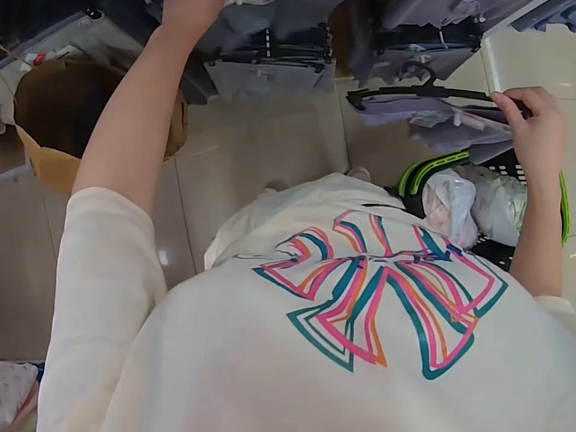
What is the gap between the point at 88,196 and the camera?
240 millimetres

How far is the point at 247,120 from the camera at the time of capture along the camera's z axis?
48.12 inches

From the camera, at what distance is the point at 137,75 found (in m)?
0.30

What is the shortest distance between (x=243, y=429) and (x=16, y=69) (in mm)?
572

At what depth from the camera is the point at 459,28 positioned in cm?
76.7

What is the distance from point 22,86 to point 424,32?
0.81 metres

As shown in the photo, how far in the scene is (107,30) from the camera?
0.45 meters

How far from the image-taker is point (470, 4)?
0.55 meters

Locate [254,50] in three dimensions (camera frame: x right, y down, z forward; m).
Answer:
(-0.078, -0.398, 0.825)

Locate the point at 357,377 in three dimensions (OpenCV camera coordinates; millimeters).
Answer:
(34, 77, 164)

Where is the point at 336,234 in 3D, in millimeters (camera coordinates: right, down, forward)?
(40, 15, 306)

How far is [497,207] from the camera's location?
921mm

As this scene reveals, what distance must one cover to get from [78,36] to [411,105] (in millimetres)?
492

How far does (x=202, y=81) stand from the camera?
1.00 metres

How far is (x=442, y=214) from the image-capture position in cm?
92.0
